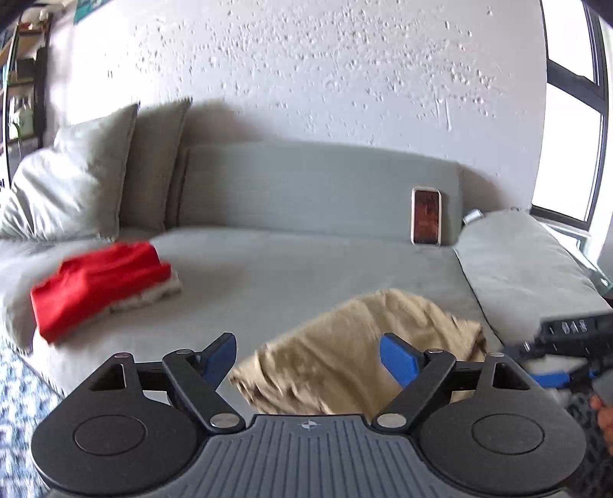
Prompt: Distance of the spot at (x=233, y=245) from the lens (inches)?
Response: about 26.2in

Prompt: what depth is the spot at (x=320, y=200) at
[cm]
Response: about 77.0cm

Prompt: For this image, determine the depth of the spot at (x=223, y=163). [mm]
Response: about 809mm

